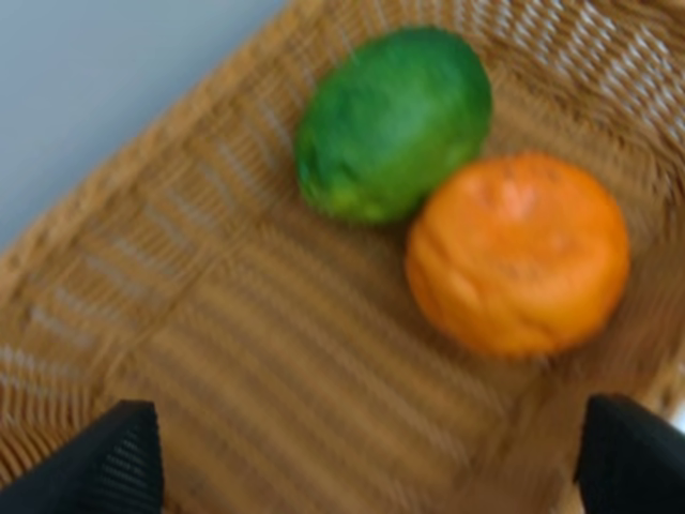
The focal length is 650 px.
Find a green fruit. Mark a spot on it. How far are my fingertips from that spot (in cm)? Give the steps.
Where the fingertips would meet: at (366, 419), depth ≈ 12.4 cm
Green fruit: at (392, 123), depth ≈ 21.2 cm
Ahead = object depth - fingertip depth = 21.2 - 12.4 = 8.8 cm
Right of the fingertips ≈ 1.1 cm
Down from the fingertips ≈ -7.5 cm
Total distance = sqrt(ahead^2 + right^2 + down^2) = sqrt(8.8^2 + 1.1^2 + (-7.5)^2) = 11.6 cm
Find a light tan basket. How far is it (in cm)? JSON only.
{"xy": [267, 353], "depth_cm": 24.8}
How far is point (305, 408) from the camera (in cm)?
24.1
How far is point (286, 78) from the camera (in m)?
0.250
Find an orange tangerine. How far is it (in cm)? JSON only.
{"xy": [518, 253], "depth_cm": 20.2}
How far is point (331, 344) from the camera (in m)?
0.249
